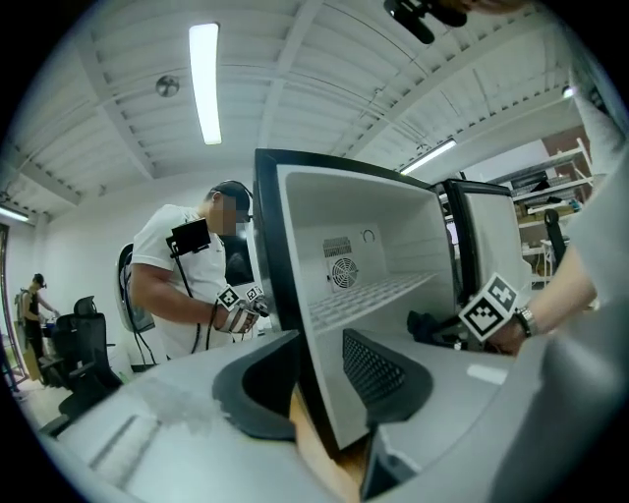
**Question:** Which is closer to the camera if you compare the spot at pixel <307, 195> and the spot at pixel <395, 210>?
**Answer:** spot at pixel <307, 195>

**Question:** Compared with the spot at pixel <232, 273>, is the spot at pixel <410, 216> farther from the camera? (yes/no)
**Answer:** No.

**Question:** How far is the spot at pixel <307, 195> to the spot at pixel <378, 352>? (Unit: cm) Digits only.
**Answer:** 20.3

**Question:** Work out how far the spot at pixel <264, 124> is from the spot at pixel <354, 372>. (Unit: cm) Digits only.
**Answer:** 215.4

